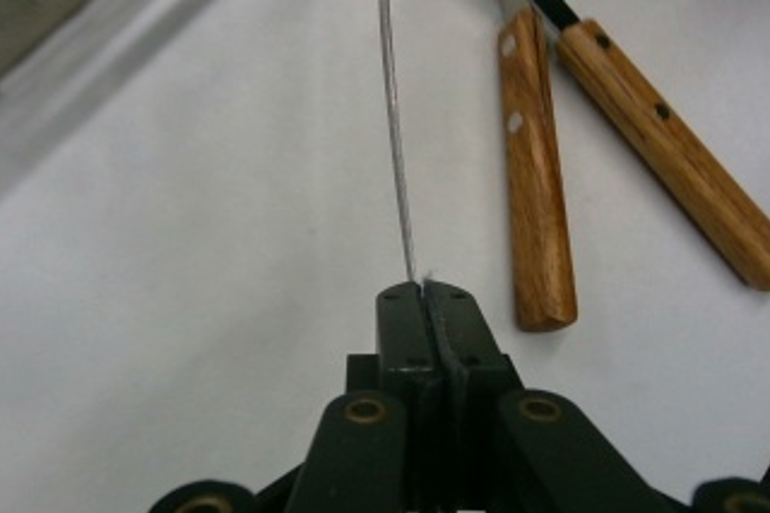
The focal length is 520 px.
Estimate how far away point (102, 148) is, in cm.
14.8
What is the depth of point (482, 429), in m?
0.08
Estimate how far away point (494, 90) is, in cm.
16.6
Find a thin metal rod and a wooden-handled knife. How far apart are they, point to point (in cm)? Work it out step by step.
Thin metal rod: at (398, 152), depth ≈ 15.5 cm
Wooden-handled knife: at (751, 244), depth ≈ 14.8 cm
Gap in the image plane ≈ 10.5 cm
Depth gap = 15.5 - 14.8 = 0.7 cm
Total distance = sqrt(gap in the image plane^2 + depth gap^2) = sqrt(10.5^2 + 0.7^2) = 10.5 cm
